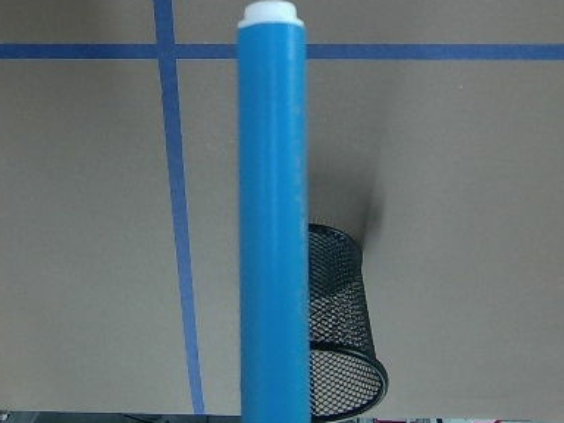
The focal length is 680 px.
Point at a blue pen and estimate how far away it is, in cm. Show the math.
Pixel: (272, 128)
Opposite edges: (239, 237), (306, 237)
Apparent size = 306 - 239 = 67 px
Actual size: about 1.3 cm
Depth = focal length * actual size / apparent size = 680 * 1.3 / 67 = 13.2 cm
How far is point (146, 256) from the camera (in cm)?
49.2
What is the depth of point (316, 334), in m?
0.403
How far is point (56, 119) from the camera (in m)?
0.413
